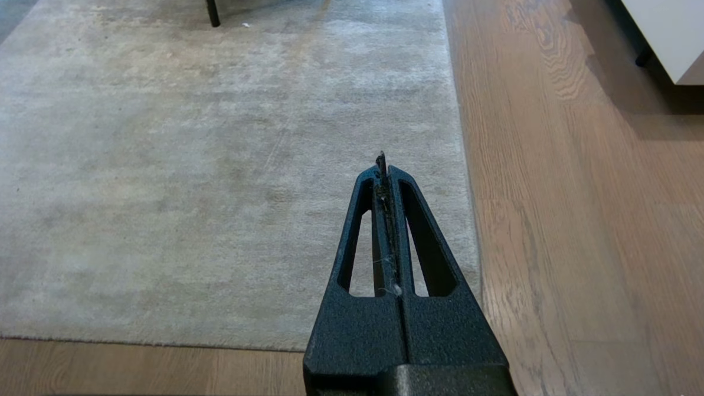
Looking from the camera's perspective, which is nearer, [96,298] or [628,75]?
[96,298]

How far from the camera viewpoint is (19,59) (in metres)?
1.171

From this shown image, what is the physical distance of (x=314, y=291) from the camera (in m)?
0.737

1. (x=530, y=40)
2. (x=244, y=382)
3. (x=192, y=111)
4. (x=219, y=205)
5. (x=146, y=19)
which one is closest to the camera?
(x=244, y=382)

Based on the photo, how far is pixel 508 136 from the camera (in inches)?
36.98

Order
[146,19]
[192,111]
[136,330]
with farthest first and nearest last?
[146,19] → [192,111] → [136,330]

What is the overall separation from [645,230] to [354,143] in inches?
25.81

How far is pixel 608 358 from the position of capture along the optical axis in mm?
651

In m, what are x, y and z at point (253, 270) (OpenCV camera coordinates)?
(-0.200, 0.146, 0.766)

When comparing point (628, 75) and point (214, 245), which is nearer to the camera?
point (214, 245)

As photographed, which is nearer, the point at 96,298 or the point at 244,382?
the point at 244,382

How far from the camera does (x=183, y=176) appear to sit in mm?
902

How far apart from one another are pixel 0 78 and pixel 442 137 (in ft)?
4.275

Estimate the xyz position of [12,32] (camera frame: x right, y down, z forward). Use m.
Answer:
(-1.129, -0.551, 1.253)

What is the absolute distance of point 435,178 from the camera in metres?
0.869

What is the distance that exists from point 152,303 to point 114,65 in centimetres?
80.2

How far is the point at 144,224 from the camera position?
83.2 cm

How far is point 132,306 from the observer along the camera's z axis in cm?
73.6

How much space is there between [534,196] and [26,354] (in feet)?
3.495

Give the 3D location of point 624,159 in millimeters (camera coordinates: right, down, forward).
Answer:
(640, -90, 886)

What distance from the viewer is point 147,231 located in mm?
823

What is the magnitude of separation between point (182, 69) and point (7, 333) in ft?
2.531

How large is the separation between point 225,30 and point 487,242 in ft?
3.384
